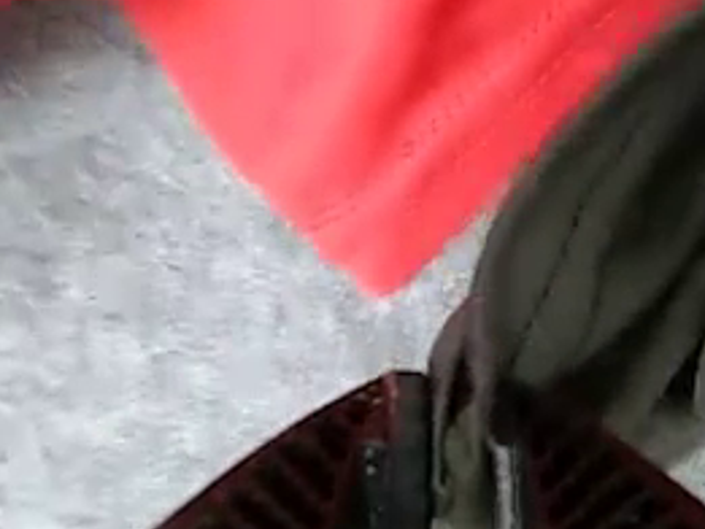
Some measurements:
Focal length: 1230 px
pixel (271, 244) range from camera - 0.197 m
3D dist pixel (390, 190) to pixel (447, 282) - 0.030 m
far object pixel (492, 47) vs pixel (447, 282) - pixel (447, 282)
